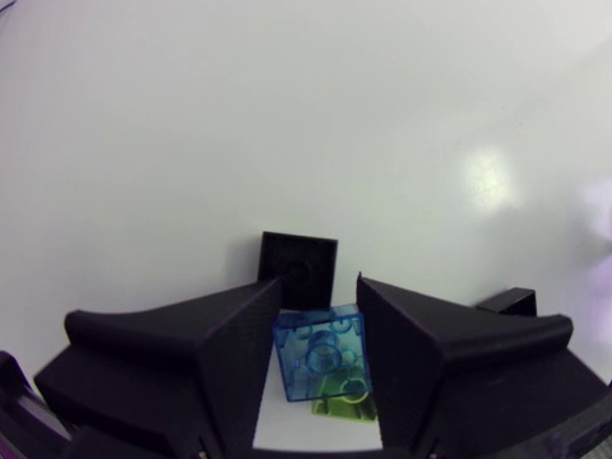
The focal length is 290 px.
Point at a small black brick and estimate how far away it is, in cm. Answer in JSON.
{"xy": [298, 262], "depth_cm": 11.7}
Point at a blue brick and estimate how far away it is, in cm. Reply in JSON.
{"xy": [320, 347], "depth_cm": 10.4}
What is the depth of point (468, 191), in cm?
14.8
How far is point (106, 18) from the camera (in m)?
0.16
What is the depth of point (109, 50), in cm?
15.3
